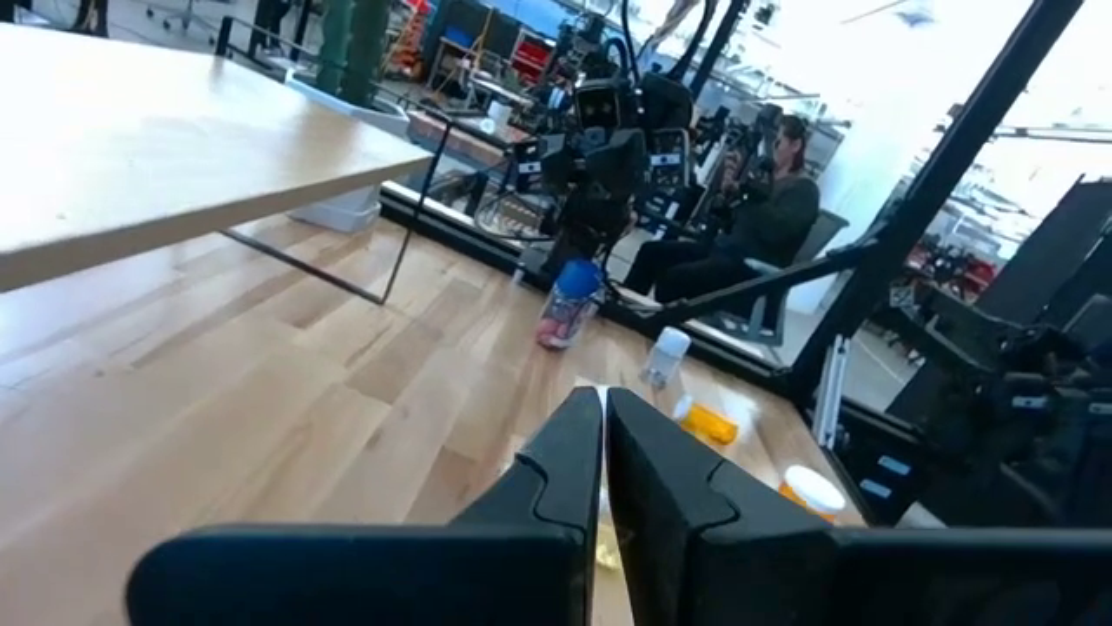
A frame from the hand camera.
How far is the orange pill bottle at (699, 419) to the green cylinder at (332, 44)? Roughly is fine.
The distance is about 0.54m.
